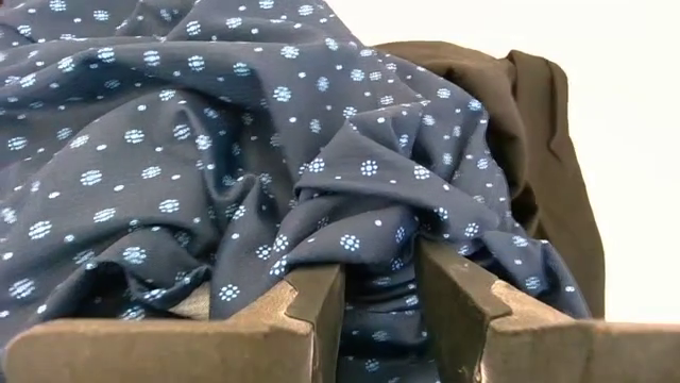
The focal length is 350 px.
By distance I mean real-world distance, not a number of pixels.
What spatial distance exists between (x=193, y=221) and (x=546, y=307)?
0.324 ft

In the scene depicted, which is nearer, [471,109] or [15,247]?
[15,247]

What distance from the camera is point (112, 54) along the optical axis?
12.0 centimetres

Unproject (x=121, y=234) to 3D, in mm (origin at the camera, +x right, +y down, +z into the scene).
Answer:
(-69, 13, 107)

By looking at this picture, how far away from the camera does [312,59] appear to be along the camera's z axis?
12.4 cm

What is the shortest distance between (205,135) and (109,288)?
5.8cm

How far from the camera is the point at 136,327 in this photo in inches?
1.38

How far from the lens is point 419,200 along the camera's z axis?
0.099m

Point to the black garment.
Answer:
(532, 138)

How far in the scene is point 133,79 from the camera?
4.97 inches

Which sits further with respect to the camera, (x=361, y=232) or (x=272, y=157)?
(x=272, y=157)

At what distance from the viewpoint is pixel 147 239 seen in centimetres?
10.5

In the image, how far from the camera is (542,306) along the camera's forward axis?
6.3 centimetres

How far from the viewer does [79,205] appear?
0.350ft

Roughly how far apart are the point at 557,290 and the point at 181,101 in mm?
141

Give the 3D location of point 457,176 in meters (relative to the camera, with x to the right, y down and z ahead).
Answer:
(0.042, -0.006, 0.127)

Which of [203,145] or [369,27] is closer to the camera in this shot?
[203,145]

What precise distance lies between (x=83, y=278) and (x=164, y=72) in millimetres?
73

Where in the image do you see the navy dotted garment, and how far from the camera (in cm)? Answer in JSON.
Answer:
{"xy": [377, 255], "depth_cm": 9.0}
